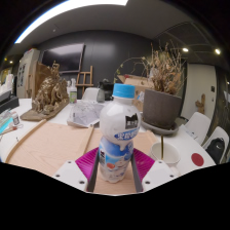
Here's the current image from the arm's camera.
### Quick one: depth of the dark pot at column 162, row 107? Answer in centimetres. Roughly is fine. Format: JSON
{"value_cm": 37}

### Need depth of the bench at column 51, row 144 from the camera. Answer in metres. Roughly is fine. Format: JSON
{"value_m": 0.24}

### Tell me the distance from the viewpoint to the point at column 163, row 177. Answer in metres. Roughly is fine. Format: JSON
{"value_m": 0.06}

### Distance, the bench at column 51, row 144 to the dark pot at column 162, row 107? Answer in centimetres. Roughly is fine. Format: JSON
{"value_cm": 48}

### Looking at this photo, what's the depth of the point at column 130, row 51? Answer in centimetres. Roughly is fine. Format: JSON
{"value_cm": 211}

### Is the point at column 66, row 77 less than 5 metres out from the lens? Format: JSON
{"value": true}

